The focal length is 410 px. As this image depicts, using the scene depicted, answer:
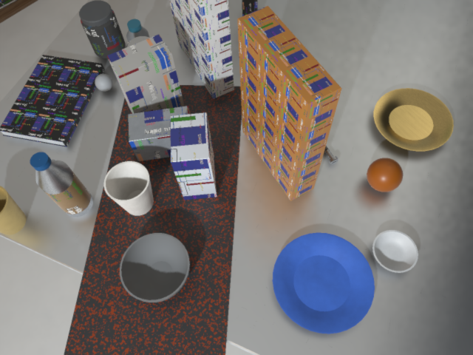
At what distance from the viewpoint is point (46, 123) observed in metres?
0.913

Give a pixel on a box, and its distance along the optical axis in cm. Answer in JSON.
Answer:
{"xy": [152, 132], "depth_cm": 81.7}

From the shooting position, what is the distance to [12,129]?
909mm

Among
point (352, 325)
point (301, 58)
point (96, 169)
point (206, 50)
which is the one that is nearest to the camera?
point (301, 58)

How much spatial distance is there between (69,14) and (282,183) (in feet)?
5.712

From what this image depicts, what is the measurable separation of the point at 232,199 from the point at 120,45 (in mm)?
491

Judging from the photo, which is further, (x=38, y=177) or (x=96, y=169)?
(x=96, y=169)

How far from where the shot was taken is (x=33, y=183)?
2.841ft

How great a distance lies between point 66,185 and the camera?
0.732 m

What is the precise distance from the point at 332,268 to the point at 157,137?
416 millimetres

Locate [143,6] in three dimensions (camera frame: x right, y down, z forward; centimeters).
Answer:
(-25.1, -45.9, 111.0)

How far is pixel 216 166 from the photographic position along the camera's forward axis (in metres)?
0.866

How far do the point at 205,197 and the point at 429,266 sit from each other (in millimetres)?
437

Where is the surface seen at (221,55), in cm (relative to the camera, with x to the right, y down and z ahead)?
(-3.1, -25.0, 84.9)

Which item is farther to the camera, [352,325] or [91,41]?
[91,41]

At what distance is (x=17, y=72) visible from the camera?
188.1cm

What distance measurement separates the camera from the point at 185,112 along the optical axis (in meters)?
0.838
